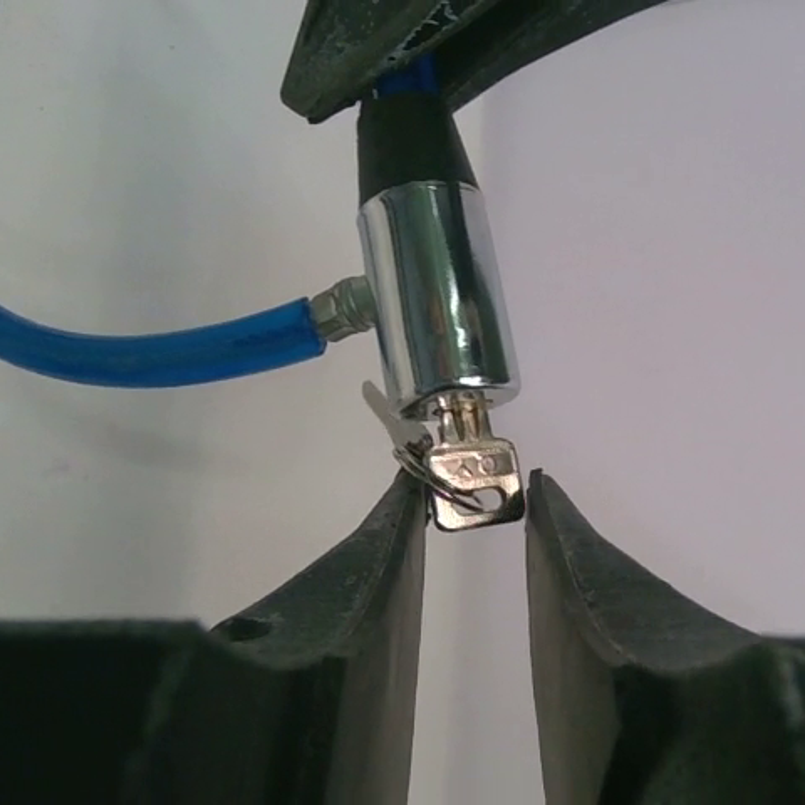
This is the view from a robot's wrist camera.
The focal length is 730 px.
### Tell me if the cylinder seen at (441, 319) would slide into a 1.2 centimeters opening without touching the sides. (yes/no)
no

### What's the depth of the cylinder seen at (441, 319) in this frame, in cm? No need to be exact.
13 centimeters

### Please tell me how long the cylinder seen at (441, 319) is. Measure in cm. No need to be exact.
4 centimeters

